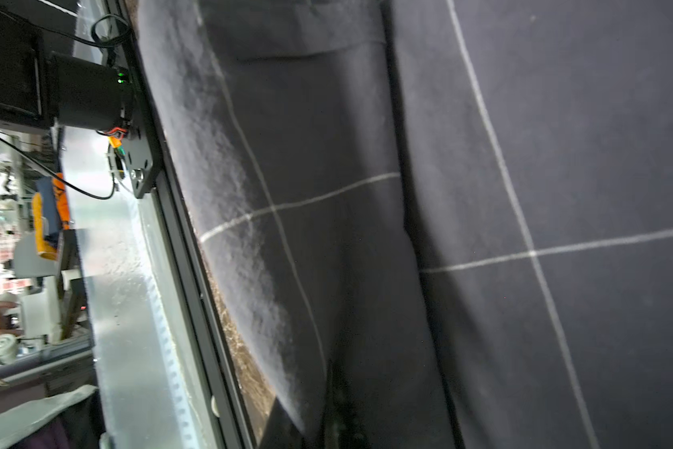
From the hand camera's perspective, the pillowcase at pixel (553, 139) is offset from the gripper centerline by 74 mm up.
The horizontal offset in the image from the tool tip to the pillowcase at pixel (553, 139) is 60 mm to the right.
The axial distance from the jaws to the pillowcase at pixel (553, 139) is 7 mm.
